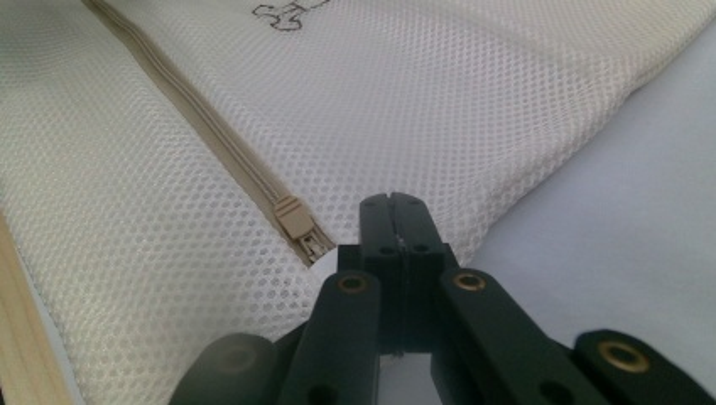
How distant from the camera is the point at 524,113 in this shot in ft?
0.541

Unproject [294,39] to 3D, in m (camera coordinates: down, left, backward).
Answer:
(-0.098, 0.038, -0.221)

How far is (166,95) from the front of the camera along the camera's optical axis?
0.183 meters

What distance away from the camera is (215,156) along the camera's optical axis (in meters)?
0.148

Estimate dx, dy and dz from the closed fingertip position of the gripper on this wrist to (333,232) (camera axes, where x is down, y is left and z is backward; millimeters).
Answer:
(3, 16, 0)

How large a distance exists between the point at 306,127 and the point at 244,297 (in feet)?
0.314

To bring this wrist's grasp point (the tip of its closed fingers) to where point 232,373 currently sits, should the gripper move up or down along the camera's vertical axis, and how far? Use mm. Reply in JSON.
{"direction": "down", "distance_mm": 18}

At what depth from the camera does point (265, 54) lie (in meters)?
0.212

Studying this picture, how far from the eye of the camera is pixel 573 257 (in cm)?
13.7

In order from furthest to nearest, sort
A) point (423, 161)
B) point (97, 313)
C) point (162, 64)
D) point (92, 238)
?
point (162, 64) → point (423, 161) → point (92, 238) → point (97, 313)

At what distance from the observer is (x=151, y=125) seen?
0.546 ft

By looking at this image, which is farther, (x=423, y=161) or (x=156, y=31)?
(x=156, y=31)

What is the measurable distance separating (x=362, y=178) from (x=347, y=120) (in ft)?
0.144

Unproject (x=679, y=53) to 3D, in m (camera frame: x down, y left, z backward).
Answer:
(-0.082, -0.178, -0.202)

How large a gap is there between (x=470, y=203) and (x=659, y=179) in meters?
0.095

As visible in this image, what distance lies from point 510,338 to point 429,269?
1.00 inches

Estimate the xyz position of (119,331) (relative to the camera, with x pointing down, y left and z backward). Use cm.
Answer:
(3.3, 6.0, -9.2)

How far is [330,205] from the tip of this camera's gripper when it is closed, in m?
0.022

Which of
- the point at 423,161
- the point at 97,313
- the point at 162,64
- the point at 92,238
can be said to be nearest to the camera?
the point at 97,313

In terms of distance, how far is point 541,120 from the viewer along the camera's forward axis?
0.161 metres

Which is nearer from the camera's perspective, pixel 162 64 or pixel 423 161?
pixel 423 161

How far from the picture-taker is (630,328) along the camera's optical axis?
0.121 meters

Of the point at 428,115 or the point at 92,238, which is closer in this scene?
the point at 92,238

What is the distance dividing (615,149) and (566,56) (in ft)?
0.168

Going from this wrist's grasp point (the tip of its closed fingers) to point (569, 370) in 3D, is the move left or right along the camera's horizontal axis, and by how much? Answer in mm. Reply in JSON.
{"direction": "right", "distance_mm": 19}

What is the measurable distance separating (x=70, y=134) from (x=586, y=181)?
23.4 cm

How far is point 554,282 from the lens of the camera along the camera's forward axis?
0.132m
